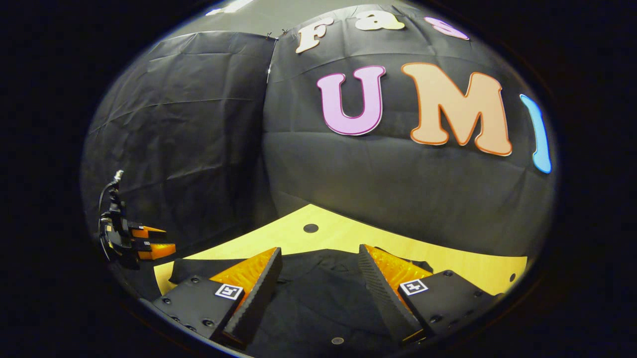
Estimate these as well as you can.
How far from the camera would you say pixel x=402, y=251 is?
407 millimeters
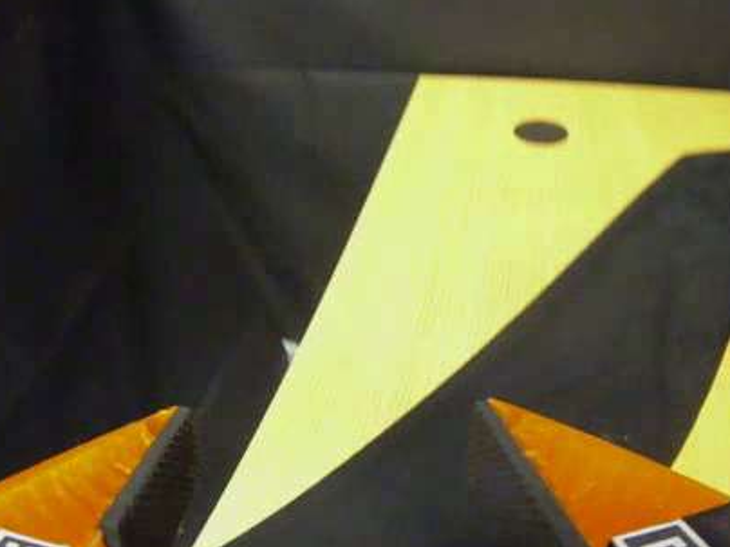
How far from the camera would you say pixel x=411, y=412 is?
266 millimeters
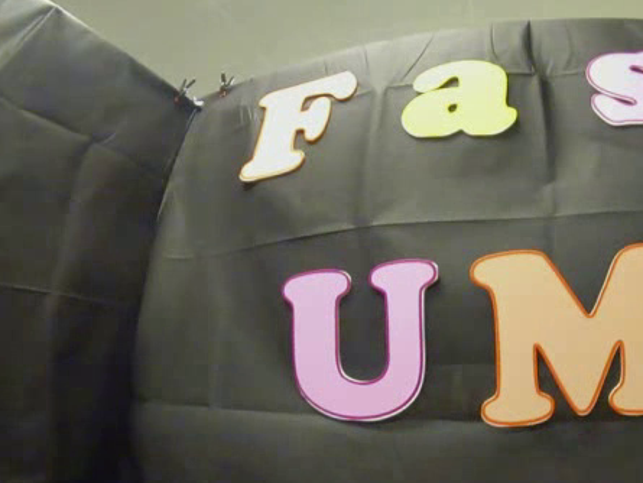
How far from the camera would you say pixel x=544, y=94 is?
754 millimeters
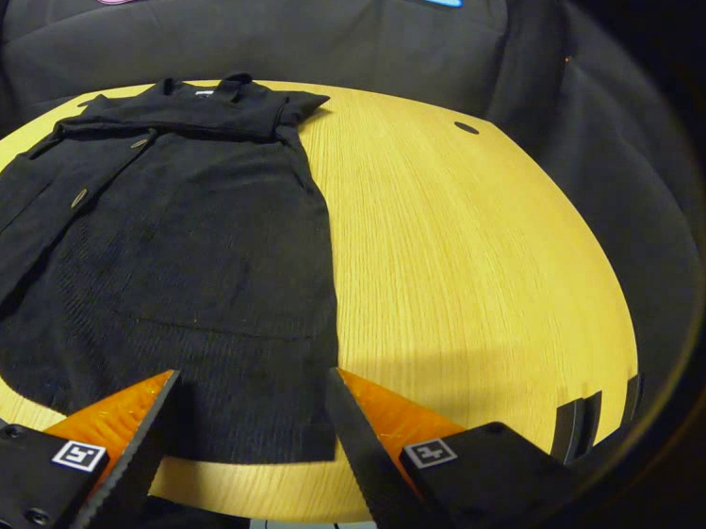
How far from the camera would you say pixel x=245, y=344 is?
153 millimeters
